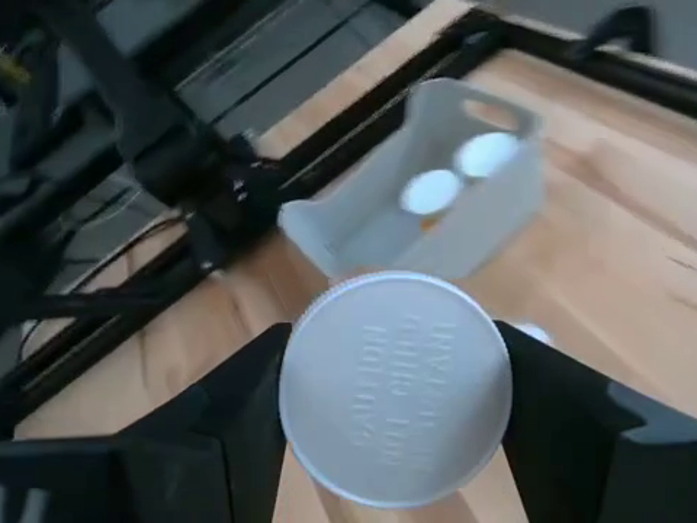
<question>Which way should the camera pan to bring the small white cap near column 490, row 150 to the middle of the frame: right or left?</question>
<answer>Right.</answer>
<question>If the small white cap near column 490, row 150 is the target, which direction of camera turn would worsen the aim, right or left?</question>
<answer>Left.</answer>
